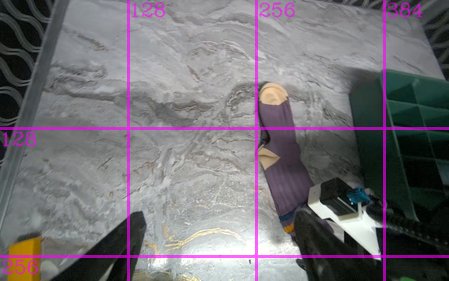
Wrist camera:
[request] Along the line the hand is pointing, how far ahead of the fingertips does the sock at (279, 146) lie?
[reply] 23.8 centimetres
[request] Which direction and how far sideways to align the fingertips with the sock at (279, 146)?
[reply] right: 13.4 centimetres
